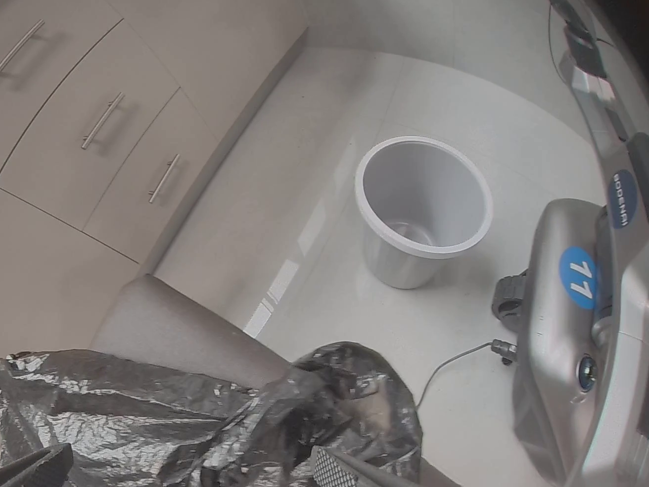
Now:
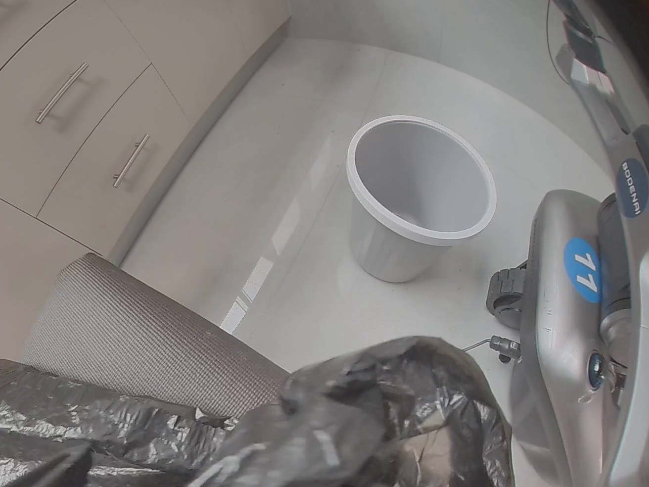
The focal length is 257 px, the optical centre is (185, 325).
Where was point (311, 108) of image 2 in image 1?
[329, 121]
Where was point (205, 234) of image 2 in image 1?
[232, 244]
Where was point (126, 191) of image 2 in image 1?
[160, 206]
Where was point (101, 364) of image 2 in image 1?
[162, 354]
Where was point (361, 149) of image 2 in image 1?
[369, 171]
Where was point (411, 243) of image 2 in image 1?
[412, 256]
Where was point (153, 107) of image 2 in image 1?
[182, 128]
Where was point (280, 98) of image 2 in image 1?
[300, 110]
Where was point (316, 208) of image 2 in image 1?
[334, 219]
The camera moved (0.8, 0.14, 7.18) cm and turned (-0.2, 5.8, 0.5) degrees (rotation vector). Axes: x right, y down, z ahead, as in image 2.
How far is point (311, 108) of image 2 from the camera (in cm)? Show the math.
Match in image 1: (329, 121)
Lens distortion: too large to triangulate
Depth by eye ≈ 58.7 cm
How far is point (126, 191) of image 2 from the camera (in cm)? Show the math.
Match in image 1: (160, 206)
Lens distortion: too large to triangulate
Depth by eye ≈ 59.0 cm
